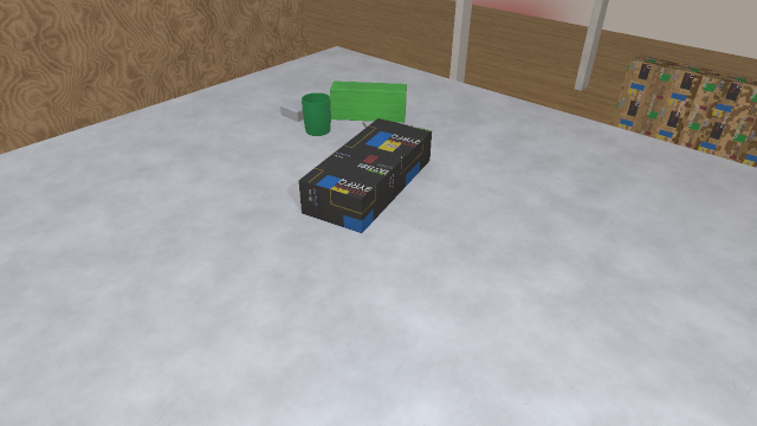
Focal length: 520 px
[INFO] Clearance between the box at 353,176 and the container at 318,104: 0.098 m
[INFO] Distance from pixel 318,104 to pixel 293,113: 0.093 m
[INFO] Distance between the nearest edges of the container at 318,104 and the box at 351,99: 0.025 m
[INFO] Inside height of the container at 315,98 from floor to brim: 0.058 m
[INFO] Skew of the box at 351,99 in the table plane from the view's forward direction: 85°
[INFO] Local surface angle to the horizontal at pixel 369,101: 90°
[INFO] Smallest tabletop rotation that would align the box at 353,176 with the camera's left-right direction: 62°
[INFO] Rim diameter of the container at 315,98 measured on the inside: 0.044 m
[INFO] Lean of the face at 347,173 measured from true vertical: 90°
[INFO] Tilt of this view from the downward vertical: 55°
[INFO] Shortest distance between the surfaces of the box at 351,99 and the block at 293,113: 0.036 m
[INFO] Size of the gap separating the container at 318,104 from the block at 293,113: 0.029 m
